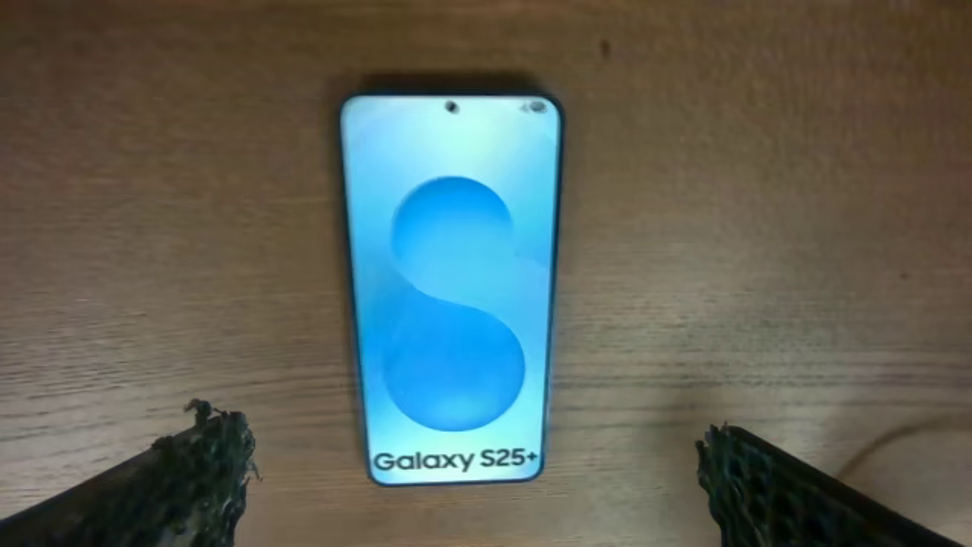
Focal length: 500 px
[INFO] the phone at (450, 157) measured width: 75 millimeters
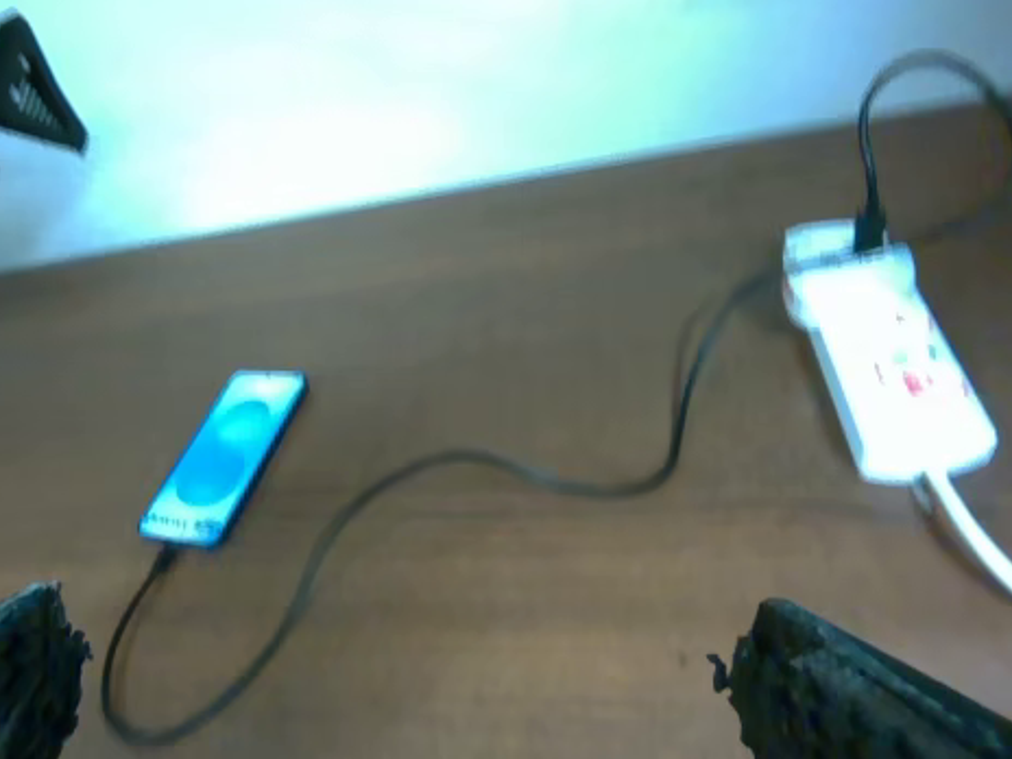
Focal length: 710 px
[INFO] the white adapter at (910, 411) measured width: 72 millimeters
